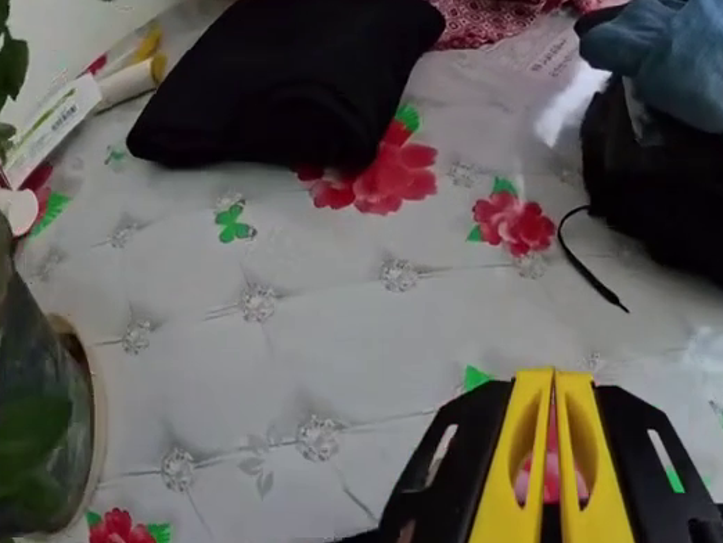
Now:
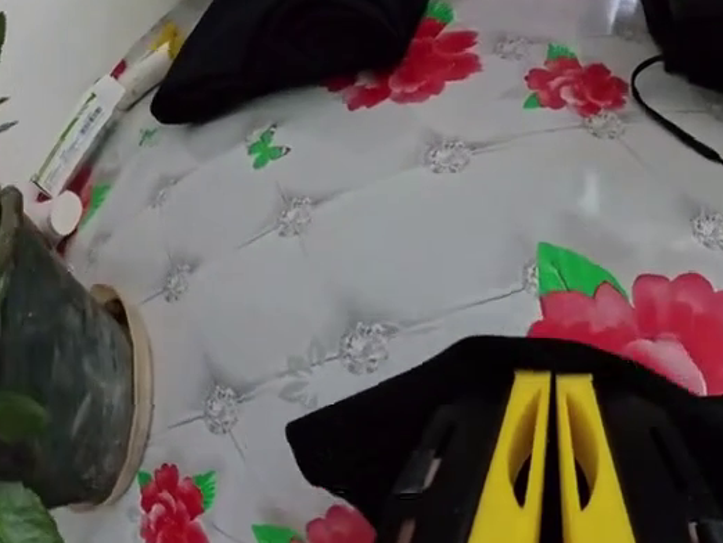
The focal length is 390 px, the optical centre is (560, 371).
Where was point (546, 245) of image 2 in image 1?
[472, 370]
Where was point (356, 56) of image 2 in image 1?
[329, 156]
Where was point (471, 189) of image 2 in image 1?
[415, 311]
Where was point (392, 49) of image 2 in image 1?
[362, 156]
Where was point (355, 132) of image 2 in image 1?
[319, 231]
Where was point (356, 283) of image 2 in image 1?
[312, 380]
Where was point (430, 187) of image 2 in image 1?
[381, 304]
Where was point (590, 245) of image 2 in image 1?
[505, 374]
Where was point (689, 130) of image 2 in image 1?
[598, 275]
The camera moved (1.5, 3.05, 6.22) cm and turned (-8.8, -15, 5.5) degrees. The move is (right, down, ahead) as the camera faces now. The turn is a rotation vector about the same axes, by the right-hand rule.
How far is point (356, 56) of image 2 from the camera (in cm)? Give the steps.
In image 1: (329, 156)
Lens distortion: too large to triangulate
Depth ≈ 20.8 cm
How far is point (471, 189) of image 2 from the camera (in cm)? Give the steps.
In image 1: (415, 311)
Lens distortion: too large to triangulate
Depth ≈ 21.5 cm
